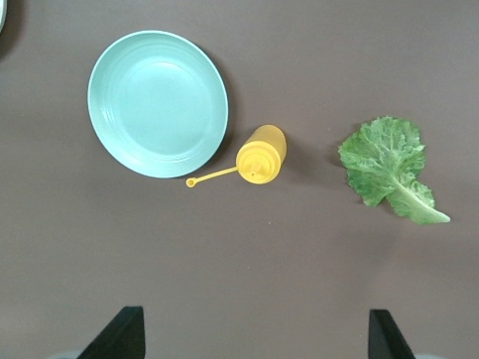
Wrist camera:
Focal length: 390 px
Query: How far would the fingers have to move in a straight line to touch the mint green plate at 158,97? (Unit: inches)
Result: 17.5 inches
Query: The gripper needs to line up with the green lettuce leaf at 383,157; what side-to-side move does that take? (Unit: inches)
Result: right 5.8 inches
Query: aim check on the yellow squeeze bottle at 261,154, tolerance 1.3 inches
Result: no
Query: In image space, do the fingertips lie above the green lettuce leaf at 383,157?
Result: no
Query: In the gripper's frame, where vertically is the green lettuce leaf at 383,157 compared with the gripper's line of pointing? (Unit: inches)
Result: up 1.8 inches
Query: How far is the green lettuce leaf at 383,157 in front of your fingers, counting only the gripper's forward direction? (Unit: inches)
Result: 14.2 inches
